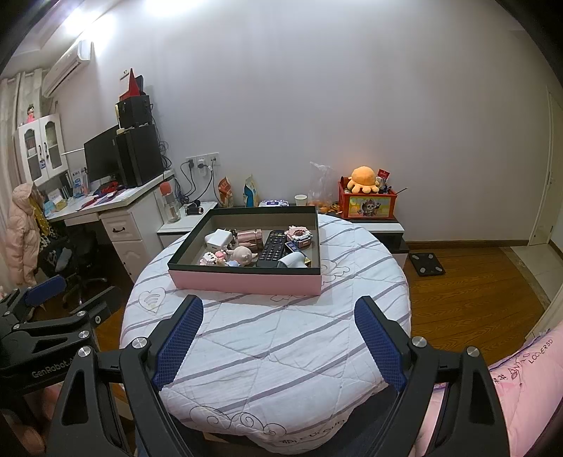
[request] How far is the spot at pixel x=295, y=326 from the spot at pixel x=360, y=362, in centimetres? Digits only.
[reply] 11.3
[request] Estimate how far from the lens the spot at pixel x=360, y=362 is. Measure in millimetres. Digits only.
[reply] 239
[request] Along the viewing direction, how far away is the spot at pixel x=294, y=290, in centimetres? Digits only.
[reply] 35.8
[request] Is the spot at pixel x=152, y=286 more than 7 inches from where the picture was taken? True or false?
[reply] true
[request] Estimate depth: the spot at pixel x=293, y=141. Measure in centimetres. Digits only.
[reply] 122.1
